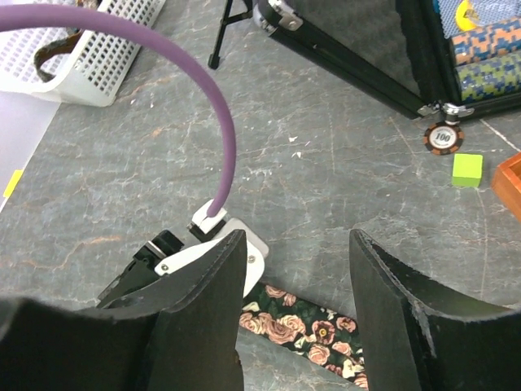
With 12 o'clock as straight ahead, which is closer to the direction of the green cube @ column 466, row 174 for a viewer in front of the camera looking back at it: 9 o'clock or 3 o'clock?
9 o'clock
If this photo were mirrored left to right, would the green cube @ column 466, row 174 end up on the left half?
yes
